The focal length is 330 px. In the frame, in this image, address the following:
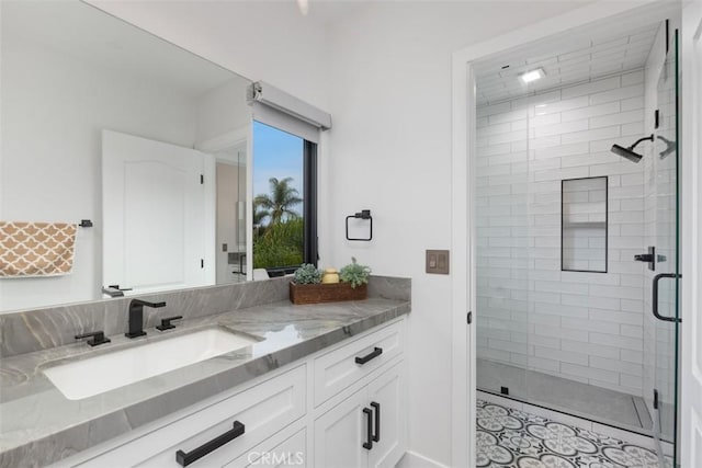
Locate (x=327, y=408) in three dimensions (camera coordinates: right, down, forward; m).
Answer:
(-0.09, 0.64, 1.20)

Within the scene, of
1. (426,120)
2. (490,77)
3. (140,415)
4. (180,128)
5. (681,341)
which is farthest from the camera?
(490,77)

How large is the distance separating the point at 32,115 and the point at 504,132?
311 cm

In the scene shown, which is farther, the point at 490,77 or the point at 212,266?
the point at 490,77

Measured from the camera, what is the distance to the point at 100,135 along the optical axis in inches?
46.1

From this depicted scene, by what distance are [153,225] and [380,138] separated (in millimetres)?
1225

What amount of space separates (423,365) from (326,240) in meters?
0.93

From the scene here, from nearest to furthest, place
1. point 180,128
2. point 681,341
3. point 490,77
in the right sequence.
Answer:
point 681,341 < point 180,128 < point 490,77

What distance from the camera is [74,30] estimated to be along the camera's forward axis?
43.4 inches

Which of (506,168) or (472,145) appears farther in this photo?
(506,168)

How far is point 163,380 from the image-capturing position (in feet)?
2.55

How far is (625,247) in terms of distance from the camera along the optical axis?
256 cm

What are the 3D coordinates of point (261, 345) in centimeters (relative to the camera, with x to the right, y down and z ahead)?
(-28, 36, 104)

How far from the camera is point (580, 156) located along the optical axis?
2725 millimetres

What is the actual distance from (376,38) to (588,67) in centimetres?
175

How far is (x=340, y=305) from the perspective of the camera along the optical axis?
5.54ft

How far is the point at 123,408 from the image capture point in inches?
25.8

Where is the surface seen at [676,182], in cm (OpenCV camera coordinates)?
(125, -20, 125)

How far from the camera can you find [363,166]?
6.36 ft

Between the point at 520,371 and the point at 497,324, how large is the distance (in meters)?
0.45

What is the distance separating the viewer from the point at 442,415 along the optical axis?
1.65 meters

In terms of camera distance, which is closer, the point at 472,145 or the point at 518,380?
the point at 472,145

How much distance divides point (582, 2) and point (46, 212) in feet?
6.95
